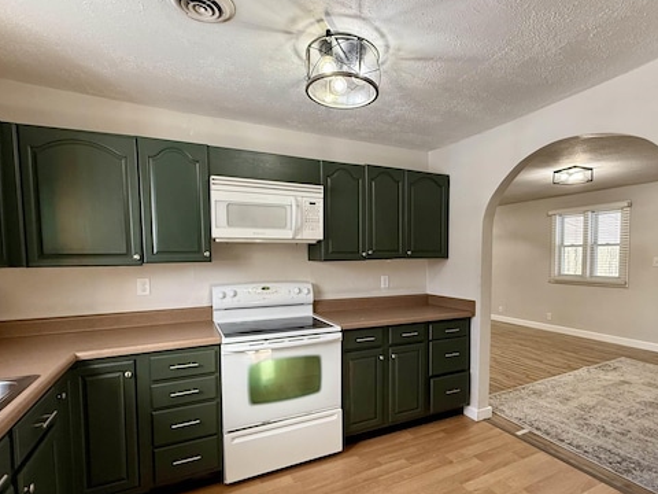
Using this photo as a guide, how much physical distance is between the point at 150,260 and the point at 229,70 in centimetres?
122

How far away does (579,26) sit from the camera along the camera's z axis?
160cm

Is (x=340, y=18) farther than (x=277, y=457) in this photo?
No

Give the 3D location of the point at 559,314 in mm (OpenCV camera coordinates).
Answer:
(4034, 1187, 5854)

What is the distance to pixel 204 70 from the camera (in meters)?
2.17

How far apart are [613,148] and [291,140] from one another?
304cm

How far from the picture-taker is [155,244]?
244 centimetres

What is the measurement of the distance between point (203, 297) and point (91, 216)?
86cm

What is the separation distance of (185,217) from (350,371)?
152cm

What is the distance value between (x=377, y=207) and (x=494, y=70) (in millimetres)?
1316

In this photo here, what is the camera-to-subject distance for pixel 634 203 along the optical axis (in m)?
4.92

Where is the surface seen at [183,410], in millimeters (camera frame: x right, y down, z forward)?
(-837, 967, 2163)

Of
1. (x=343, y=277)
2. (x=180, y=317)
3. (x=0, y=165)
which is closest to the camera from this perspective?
(x=0, y=165)

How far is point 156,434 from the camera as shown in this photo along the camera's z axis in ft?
6.93

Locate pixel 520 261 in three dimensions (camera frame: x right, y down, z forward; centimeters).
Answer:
(373, 29, 669)

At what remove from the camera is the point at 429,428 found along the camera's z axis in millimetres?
2788

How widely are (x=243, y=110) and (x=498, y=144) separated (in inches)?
76.4

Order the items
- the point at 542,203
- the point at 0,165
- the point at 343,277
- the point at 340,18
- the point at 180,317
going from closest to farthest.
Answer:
the point at 340,18 → the point at 0,165 → the point at 180,317 → the point at 343,277 → the point at 542,203

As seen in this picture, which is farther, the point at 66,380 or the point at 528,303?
the point at 528,303

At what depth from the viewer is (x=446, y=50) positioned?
1.84 meters

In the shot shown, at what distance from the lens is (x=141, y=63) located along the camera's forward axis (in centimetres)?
213

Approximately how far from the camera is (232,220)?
254 centimetres

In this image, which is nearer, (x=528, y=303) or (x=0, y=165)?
(x=0, y=165)
